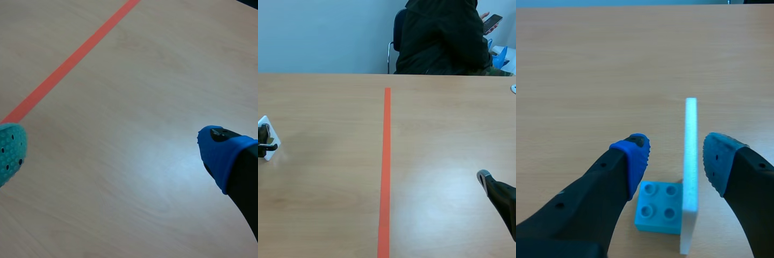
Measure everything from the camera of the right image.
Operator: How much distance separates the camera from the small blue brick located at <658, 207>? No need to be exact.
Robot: It's 6 in away.
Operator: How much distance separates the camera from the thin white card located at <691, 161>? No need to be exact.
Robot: It's 4 in away.
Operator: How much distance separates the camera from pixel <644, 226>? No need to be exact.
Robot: It's 6 in away.
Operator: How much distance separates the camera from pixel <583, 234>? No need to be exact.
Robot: It's 3 in away.
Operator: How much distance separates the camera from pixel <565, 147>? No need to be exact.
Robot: It's 8 in away.
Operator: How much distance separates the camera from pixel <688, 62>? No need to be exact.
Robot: It's 11 in away.
